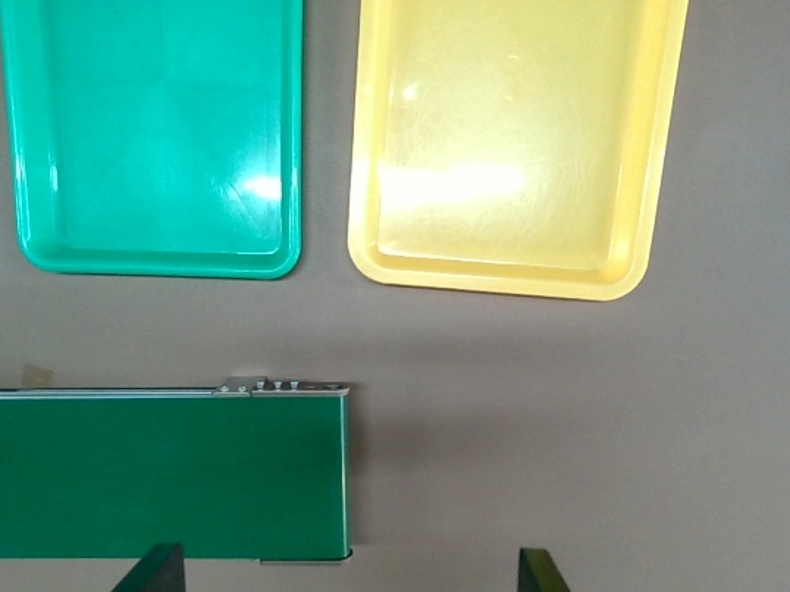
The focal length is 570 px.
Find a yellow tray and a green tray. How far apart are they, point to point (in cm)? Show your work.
Yellow tray: pixel (516, 138), depth ≈ 50.7 cm
Green tray: pixel (149, 132), depth ≈ 50.9 cm
Offset across the image ≈ 33.0 cm
Depth offset = 50.9 − 50.7 = 0.2 cm
Distance = √(offset across the image² + depth offset²) = √(33.0² + 0.2²) = 33.0 cm
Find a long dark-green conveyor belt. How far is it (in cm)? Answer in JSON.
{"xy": [127, 470], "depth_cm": 49.0}
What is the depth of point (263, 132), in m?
0.507
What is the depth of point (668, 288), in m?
0.528
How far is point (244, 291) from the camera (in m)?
0.532
